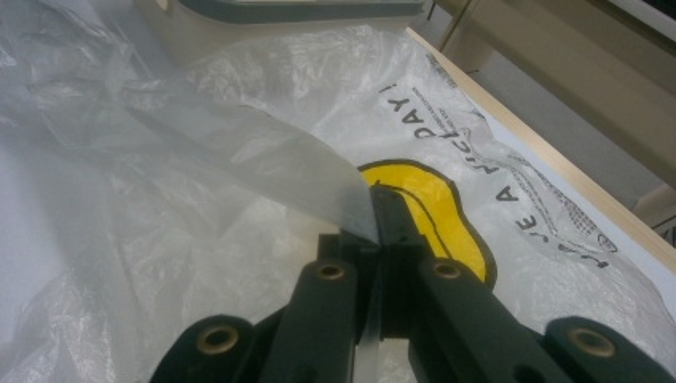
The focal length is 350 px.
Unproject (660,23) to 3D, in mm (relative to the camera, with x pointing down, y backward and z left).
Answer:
(-584, -1201, -1122)

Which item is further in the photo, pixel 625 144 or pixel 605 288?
pixel 625 144

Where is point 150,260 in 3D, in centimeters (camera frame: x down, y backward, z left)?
(3.9, -19.5, 10.6)

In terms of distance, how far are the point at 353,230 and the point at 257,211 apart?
0.157 metres

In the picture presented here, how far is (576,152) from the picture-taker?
1.979m

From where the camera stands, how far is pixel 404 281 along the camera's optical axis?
0.079 m

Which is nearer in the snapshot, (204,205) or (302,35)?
(204,205)

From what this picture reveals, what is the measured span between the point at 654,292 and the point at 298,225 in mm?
325

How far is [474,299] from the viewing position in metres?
0.061

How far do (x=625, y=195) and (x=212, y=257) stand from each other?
2333 mm

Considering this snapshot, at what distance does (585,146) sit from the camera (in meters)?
2.057

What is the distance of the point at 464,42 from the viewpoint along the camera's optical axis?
175.4 centimetres

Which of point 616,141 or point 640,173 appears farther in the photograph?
point 640,173

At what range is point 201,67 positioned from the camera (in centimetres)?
26.0

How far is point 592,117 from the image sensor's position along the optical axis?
4.763 ft

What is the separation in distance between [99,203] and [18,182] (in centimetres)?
4.6

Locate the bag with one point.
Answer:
(239, 150)

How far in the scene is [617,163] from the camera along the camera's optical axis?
2.043 meters
